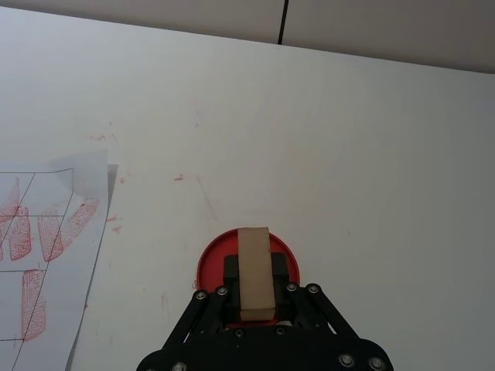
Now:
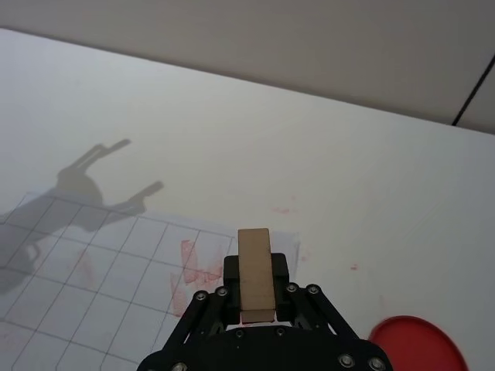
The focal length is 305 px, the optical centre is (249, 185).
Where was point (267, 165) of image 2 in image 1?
[78, 96]
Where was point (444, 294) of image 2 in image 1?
[268, 184]
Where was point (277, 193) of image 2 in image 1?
[90, 122]
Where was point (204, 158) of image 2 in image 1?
out of view
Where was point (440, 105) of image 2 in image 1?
[260, 26]
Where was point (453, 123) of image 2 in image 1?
[278, 42]
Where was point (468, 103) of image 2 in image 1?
[282, 21]
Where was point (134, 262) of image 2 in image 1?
out of view
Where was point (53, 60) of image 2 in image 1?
out of view
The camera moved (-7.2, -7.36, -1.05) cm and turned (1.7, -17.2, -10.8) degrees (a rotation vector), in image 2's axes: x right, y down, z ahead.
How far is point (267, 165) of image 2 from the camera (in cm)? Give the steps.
Same point in image 1: (78, 96)
Lens distortion: small
Corrected for the turn = (78, 96) rotated by (-1.7, 17.2, 10.8) degrees = (200, 95)
Shift in y = 95 - 165 = -70 px
Pixels from centre = 95 - 185 = -90 px
Depth = (focal length · move down - pixels from centre · move ahead) / shift = (305 · (-7.36) - (-90) · (-1.05)) / (-70) = (-2244.8 - 94.5) / (-70) = -2339.3 / (-70) = 33.4 cm
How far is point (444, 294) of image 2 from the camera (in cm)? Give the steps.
Same point in image 1: (268, 184)
Lens distortion: small
Corrected for the turn = (268, 184) rotated by (-1.7, 17.2, 10.8) degrees = (363, 206)
Shift in y = 206 - 294 = -88 px
Pixels from centre = 206 - 185 = 21 px
Depth = (focal length · move down - pixels from centre · move ahead) / shift = (305 · (-7.36) - 21 · (-1.05)) / (-88) = (-2244.8 - (-22.05)) / (-88) = -2222.75 / (-88) = 25.3 cm
